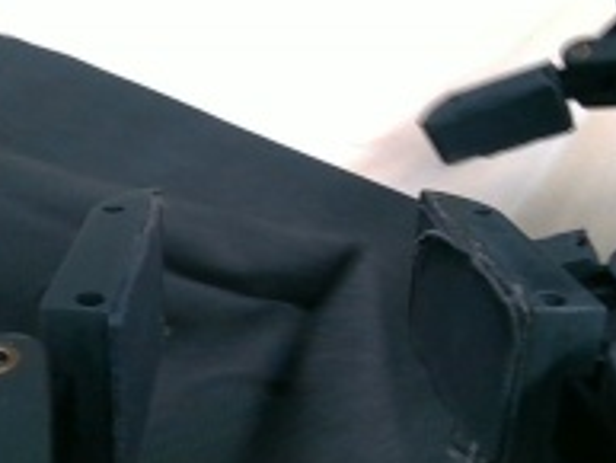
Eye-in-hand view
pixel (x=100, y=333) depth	74 mm
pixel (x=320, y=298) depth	222 mm
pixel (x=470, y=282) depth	93 mm
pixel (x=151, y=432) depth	186 mm
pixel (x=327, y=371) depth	204 mm
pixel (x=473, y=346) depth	91 mm
